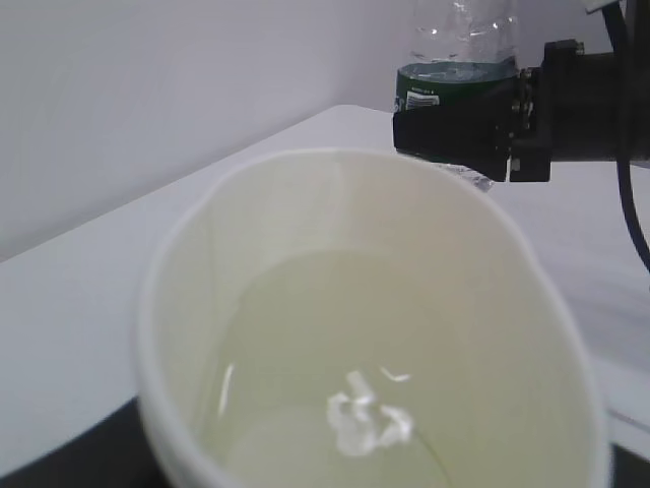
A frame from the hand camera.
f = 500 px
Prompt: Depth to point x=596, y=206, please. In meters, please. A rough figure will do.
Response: It's roughly 0.51 m from the lens.

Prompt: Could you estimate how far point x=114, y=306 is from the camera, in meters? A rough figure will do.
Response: Point x=114, y=306 sits about 0.37 m away.

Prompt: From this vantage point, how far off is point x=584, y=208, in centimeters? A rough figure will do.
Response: Point x=584, y=208 sits about 51 cm away.

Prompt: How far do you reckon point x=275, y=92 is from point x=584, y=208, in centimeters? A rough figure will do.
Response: They're about 38 cm apart.

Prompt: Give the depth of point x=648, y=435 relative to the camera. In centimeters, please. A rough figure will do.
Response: About 28 cm from the camera.

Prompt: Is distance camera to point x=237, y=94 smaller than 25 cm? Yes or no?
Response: No.

